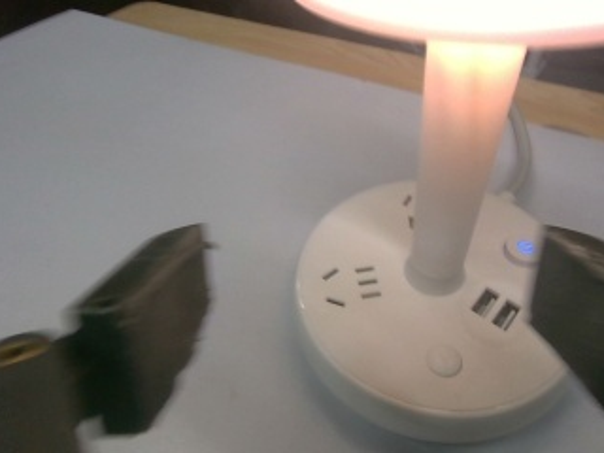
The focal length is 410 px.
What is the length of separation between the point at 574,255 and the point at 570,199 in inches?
7.28

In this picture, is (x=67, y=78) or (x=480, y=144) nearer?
(x=480, y=144)

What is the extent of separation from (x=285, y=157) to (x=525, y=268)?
16.5 centimetres

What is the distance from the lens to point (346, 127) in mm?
292

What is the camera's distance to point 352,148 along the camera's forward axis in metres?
0.275

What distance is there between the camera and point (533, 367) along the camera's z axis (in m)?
0.136

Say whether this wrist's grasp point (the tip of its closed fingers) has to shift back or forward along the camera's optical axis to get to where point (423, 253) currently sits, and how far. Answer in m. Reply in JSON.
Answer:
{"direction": "forward", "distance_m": 0.039}

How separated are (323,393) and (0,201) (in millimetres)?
244

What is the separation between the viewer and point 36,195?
0.275m

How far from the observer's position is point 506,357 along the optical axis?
13.9cm

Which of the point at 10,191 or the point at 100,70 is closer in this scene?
the point at 10,191

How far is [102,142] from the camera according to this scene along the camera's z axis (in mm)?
309

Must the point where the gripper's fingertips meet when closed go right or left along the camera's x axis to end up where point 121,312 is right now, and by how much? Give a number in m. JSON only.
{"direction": "left", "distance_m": 0.043}

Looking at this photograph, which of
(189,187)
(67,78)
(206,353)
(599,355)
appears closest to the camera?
(599,355)

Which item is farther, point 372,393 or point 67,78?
point 67,78

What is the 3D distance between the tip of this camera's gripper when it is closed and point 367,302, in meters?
0.055

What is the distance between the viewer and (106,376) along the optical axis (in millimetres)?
66

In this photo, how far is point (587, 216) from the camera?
21.6 cm

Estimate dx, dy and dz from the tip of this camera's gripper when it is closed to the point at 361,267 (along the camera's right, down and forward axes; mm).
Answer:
(9, 11, 60)

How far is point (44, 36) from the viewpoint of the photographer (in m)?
0.455

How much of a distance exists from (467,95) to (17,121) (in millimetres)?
364

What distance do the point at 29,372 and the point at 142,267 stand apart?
25mm

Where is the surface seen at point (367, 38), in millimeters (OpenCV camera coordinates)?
(68, -196, 423)

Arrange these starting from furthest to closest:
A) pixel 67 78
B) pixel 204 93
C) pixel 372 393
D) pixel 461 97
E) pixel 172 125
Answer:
pixel 67 78
pixel 204 93
pixel 172 125
pixel 372 393
pixel 461 97

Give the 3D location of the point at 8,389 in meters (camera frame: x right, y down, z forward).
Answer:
(-0.037, 0.020, 0.053)

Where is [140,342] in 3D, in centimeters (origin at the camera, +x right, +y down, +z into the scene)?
(-2.5, 1.8, 6.6)

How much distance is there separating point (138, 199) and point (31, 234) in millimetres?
63
